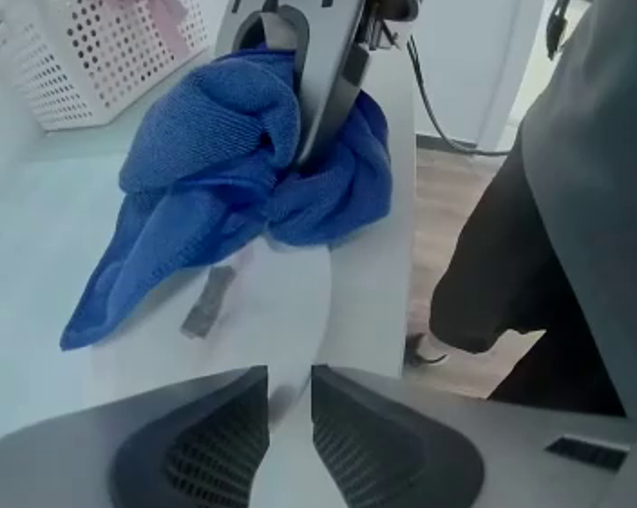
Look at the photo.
The camera is separated from pixel <107, 382> by 132mm.
The distance between the lens and pixel <465, 18> is 850mm.
The camera is separated from pixel <205, 40> by 374mm.
